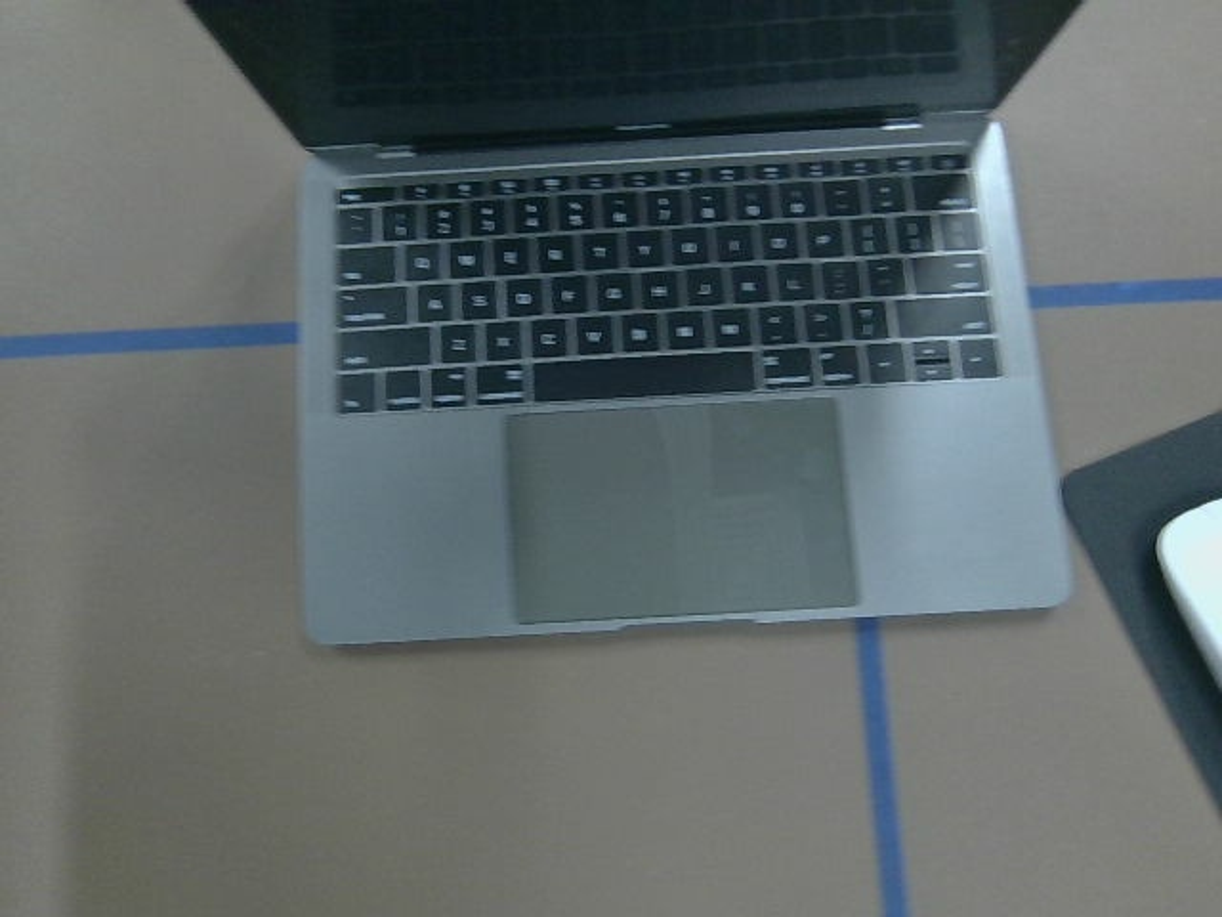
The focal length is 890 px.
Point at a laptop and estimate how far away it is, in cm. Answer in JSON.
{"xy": [669, 342], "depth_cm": 37.1}
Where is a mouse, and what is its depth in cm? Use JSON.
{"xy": [1190, 539], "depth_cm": 35.0}
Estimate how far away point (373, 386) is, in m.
0.37
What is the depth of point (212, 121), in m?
0.40
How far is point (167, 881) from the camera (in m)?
0.35
